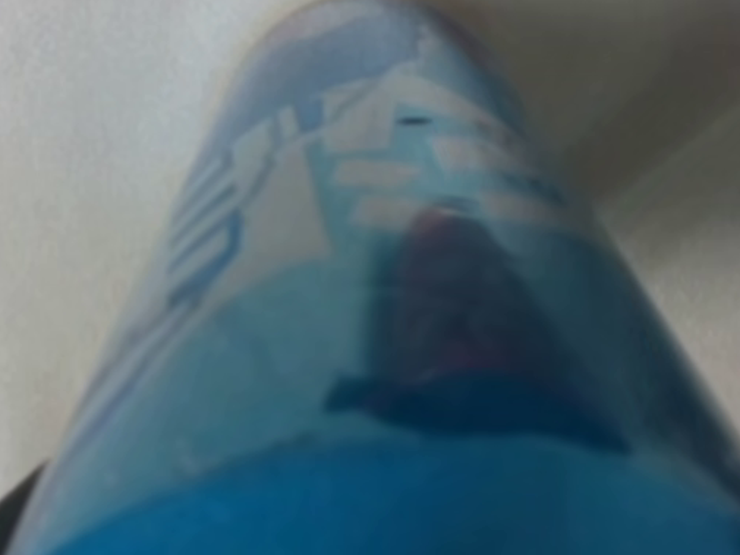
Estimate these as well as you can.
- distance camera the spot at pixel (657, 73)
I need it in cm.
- 20.0 centimetres
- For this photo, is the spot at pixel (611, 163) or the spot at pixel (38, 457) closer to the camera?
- the spot at pixel (611, 163)
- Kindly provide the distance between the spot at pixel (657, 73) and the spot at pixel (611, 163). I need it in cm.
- 2.2 centimetres
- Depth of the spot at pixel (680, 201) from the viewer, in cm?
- 21.5 centimetres
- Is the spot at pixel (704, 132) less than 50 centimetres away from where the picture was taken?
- yes
